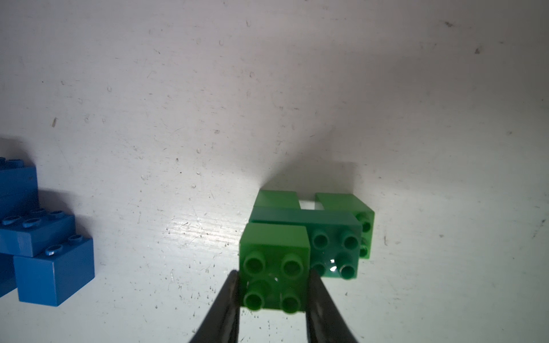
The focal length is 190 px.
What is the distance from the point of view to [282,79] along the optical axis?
0.149 m

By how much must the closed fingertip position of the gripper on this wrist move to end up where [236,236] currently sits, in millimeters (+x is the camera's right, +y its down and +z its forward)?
(-33, 5, 76)

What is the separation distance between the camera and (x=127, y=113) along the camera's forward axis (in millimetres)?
155

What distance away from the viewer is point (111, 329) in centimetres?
19.1

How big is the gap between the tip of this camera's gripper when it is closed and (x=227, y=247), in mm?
90

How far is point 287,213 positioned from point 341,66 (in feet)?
0.364

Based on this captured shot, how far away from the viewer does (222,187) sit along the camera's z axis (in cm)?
16.4

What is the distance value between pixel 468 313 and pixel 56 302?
0.352 meters

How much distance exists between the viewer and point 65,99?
0.155 metres

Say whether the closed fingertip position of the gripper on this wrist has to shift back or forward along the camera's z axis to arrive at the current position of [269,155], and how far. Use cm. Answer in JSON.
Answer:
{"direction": "forward", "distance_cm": 6.4}

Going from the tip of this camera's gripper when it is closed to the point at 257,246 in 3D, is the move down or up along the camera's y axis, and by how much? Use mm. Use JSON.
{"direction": "up", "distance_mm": 19}

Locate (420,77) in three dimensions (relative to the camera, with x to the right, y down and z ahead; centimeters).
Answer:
(11.2, -6.5, 14.6)

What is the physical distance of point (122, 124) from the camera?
0.157m

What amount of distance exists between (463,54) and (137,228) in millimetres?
294

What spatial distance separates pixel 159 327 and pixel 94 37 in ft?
0.798

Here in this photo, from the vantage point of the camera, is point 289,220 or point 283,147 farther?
point 283,147

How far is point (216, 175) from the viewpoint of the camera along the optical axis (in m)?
0.162

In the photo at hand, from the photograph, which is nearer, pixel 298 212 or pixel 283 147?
pixel 298 212

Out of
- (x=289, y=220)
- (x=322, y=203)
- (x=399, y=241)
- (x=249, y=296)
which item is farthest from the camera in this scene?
(x=399, y=241)

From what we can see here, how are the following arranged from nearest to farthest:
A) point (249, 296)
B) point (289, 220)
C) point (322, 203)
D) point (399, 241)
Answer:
1. point (249, 296)
2. point (289, 220)
3. point (322, 203)
4. point (399, 241)

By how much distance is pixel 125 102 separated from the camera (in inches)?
6.05

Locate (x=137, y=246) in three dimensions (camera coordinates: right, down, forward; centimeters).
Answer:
(-12.3, 6.5, 17.5)

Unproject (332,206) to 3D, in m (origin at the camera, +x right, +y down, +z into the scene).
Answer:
(0.042, 0.025, 0.137)

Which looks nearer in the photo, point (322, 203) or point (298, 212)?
point (298, 212)

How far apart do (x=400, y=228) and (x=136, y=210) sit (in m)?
0.230

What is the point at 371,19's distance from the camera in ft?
0.464

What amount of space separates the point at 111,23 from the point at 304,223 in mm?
194
